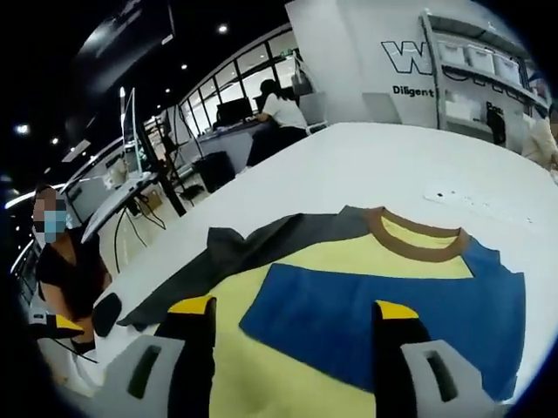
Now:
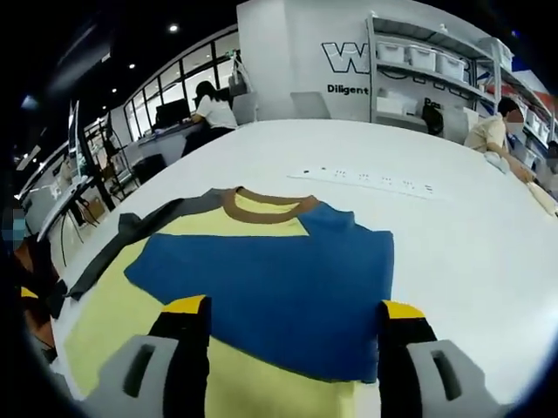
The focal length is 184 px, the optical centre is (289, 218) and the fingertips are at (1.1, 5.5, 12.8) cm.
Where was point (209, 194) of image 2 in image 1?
[347, 214]
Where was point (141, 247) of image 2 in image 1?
[258, 284]
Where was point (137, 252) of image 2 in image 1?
[251, 291]
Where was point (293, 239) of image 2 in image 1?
[461, 282]
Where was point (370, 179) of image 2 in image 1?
[493, 210]
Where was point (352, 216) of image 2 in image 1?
[498, 255]
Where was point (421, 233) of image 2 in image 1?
out of view
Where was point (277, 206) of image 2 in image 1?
[433, 239]
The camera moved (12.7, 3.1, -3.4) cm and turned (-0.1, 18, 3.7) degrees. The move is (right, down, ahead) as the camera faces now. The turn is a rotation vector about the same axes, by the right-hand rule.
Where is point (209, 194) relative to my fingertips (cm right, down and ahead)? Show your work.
Match in image 1: (347, 214)
Lens distortion: too large to triangulate
Depth ≈ 28.0 cm
Right of the camera ≈ -13.0 cm
Down from the camera ≈ -3.9 cm
Offset = (right, down, depth) − fingertips = (-13.0, -3.9, 28.0) − (1.1, 5.5, 12.8) = (-14.1, -9.4, 15.2) cm
Would the fingertips close on that exact spot? no
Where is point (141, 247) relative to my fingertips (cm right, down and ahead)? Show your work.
Match in image 1: (258, 284)
Lens distortion: too large to triangulate
Depth ≈ 20.4 cm
Right of the camera ≈ -21.7 cm
Down from the camera ≈ 4.3 cm
Offset = (right, down, depth) − fingertips = (-21.7, 4.3, 20.4) − (1.1, 5.5, 12.8) = (-22.8, -1.2, 7.6) cm
Would the fingertips close on that exact spot? no
